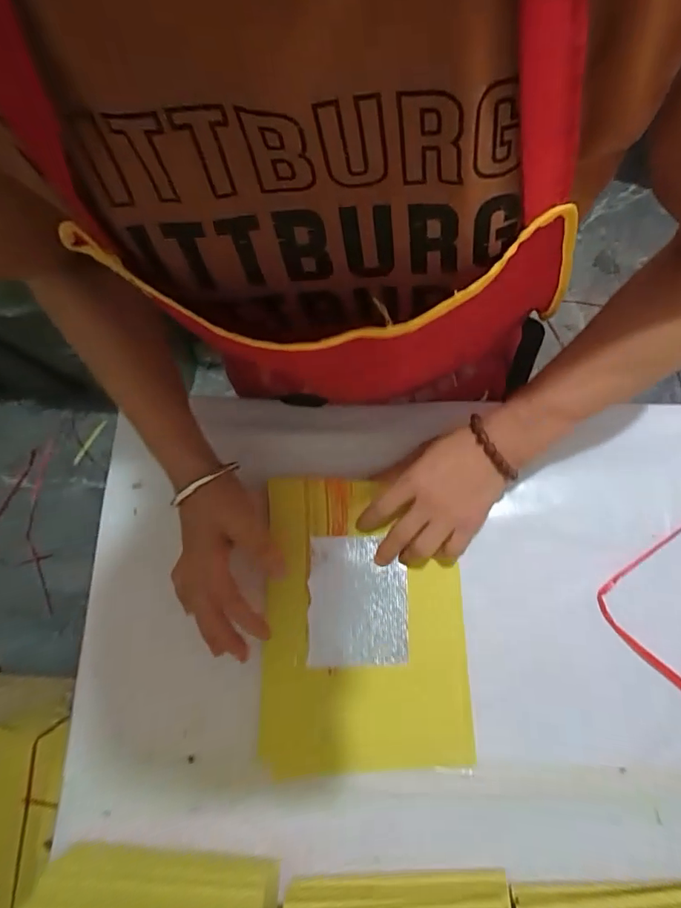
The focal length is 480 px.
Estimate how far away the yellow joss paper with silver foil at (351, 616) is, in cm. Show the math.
Opposite edges: (366, 481), (366, 771)
Physical size ≈ 24.1 cm
Size in the image = 771 − 481 = 290 px
Distance = focal length × physical size ÷ size in the image = 480 × 24.1 ÷ 290 = 39.9 cm
